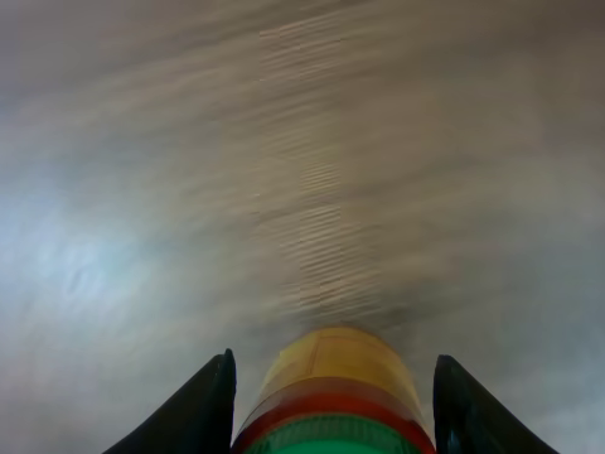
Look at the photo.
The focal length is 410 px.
How distant is the spot at pixel x=189, y=163 from the spot at pixel x=378, y=206, in centimeters? Just the number.
=> 10.6
How distant is the spot at pixel x=206, y=69 from the spot at pixel x=19, y=305, in centimeters? Just the number.
=> 16.7
How distant is the spot at pixel x=557, y=179 from the spot at pixel x=560, y=252, in centimeters? Just the number.
=> 4.0
Estimate the distance from the camera to the spot at pixel x=557, y=179. (in centimeters) Just the number.
=> 21.0
